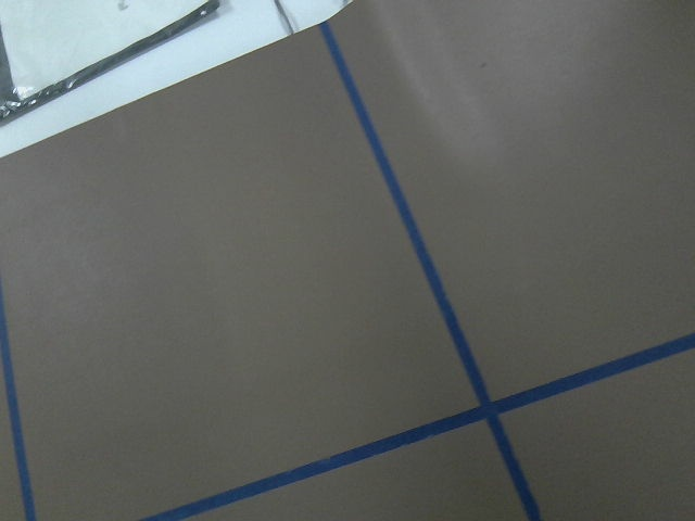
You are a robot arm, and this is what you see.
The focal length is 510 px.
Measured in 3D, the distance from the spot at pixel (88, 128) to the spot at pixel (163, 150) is 9.4 centimetres.
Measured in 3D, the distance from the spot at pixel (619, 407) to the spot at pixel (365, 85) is 34.9 centimetres.
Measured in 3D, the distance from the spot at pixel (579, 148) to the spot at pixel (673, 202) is 8.5 centimetres.
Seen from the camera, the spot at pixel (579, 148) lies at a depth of 42.8 centimetres.
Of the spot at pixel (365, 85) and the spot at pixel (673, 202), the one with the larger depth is the spot at pixel (365, 85).
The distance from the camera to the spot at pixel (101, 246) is 48.9 centimetres.
